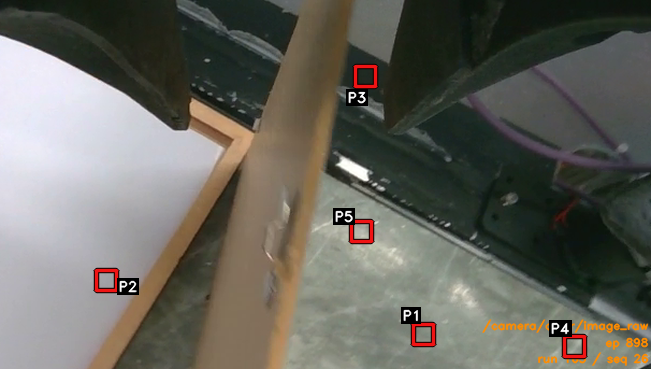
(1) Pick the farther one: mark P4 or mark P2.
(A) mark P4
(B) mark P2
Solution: A
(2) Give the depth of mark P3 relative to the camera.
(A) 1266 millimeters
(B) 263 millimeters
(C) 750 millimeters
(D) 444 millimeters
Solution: D
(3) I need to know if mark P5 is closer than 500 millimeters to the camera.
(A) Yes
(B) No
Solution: A
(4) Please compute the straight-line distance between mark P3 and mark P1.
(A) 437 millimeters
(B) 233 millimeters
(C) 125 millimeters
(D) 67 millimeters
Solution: B
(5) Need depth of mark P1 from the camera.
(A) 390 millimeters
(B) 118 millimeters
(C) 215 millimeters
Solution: A
